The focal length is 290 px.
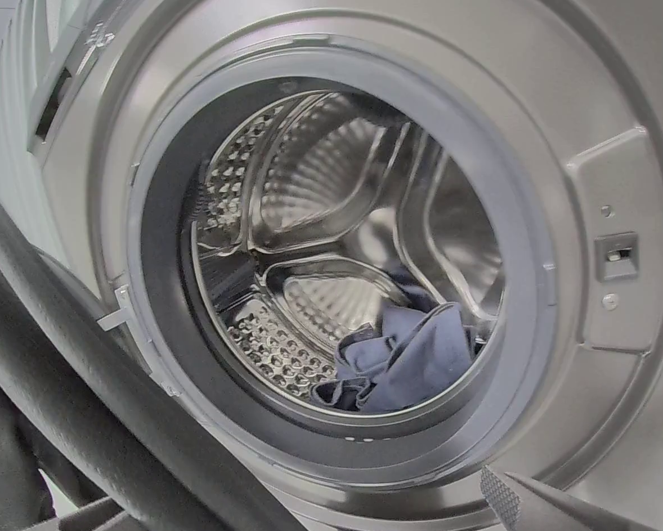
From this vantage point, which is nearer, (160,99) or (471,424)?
(471,424)

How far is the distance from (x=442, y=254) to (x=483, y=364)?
232 mm

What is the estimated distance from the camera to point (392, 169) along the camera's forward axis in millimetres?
409

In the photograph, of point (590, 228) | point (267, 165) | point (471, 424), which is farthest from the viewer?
point (267, 165)

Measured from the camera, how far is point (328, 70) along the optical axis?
0.434ft

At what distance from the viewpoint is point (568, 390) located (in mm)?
122

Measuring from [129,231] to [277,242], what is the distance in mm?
315

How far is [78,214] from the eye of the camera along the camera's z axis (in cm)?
25.8

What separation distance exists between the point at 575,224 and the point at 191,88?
225 millimetres

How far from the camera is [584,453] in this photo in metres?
0.12

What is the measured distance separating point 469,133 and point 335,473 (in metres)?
0.27

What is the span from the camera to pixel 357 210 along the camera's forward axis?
438 millimetres

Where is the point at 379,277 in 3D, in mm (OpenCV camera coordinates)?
(76, 19, 459)

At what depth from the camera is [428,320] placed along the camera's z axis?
0.32 m

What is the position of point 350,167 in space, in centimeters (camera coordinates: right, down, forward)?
(2.9, -14.9, 44.3)

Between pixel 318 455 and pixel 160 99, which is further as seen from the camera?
pixel 318 455

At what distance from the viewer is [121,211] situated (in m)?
0.24
